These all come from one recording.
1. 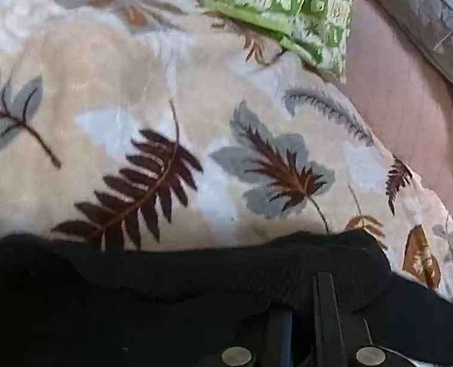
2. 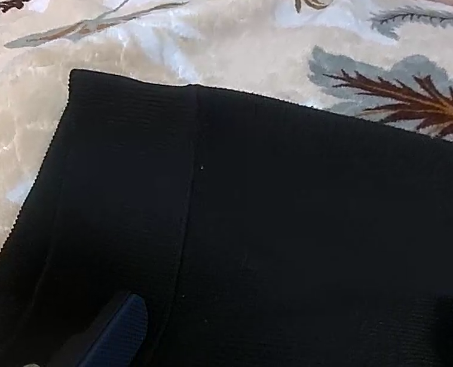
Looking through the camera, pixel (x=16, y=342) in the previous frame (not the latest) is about 6.0 inches away.
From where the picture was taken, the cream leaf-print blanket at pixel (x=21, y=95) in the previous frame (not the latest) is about 7.6 inches away.
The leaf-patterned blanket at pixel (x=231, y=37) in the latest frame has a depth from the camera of 8.9 inches.
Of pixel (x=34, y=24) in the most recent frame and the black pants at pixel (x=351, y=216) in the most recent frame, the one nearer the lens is the black pants at pixel (x=351, y=216) in the most recent frame.
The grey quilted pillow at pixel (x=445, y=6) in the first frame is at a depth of 18.0 inches.
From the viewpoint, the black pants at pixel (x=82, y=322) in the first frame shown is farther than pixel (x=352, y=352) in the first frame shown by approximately 3.9 inches.
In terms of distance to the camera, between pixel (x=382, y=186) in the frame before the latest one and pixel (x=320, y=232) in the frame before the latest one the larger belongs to pixel (x=382, y=186) in the frame before the latest one.
